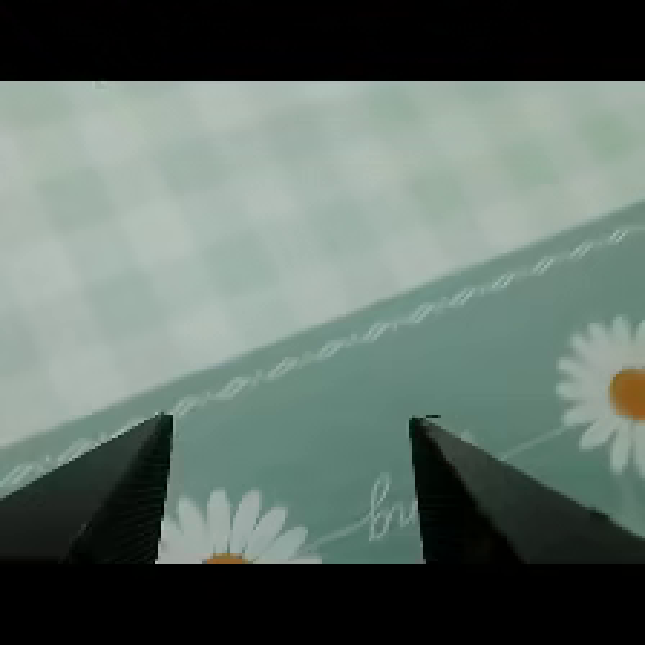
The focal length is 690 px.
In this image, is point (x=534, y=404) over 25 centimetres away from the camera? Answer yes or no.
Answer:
yes
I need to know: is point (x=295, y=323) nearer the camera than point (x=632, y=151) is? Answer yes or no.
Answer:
yes
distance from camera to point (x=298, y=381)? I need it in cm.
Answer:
44.0 centimetres
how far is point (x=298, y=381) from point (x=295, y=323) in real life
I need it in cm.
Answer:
3.8 centimetres
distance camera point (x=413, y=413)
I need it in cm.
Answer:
45.1 centimetres
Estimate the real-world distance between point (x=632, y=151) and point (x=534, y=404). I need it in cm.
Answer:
22.6 centimetres
